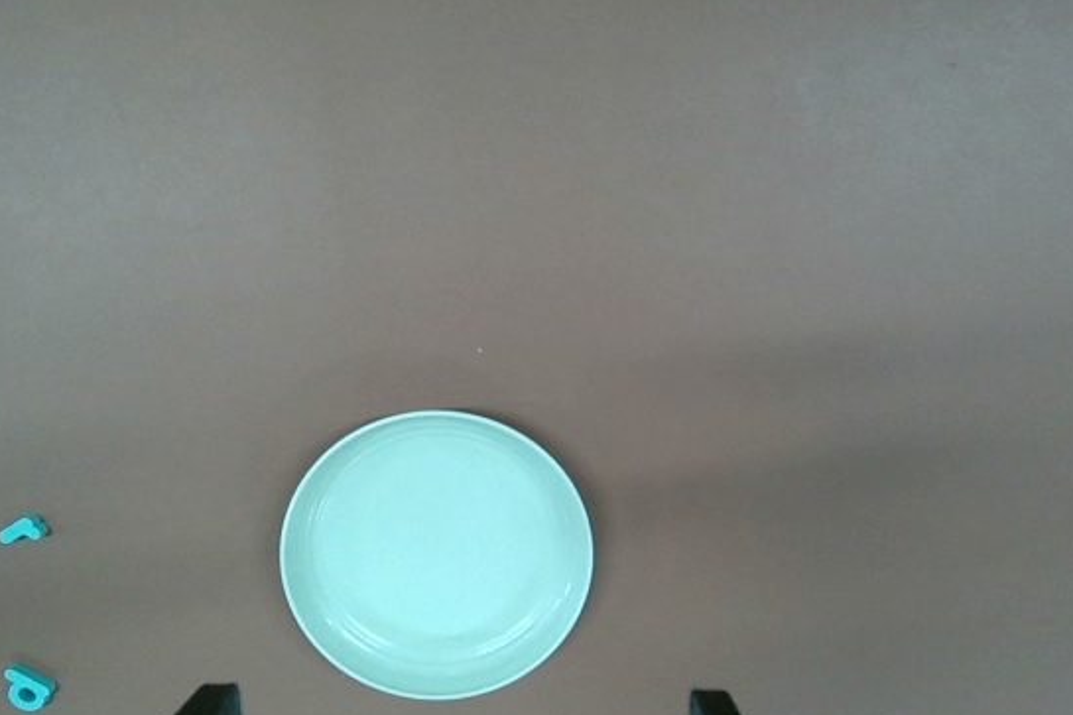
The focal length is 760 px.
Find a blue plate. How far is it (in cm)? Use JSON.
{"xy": [436, 534], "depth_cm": 50.1}
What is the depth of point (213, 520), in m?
0.497
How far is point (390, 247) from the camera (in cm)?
45.9
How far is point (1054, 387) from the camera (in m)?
0.496
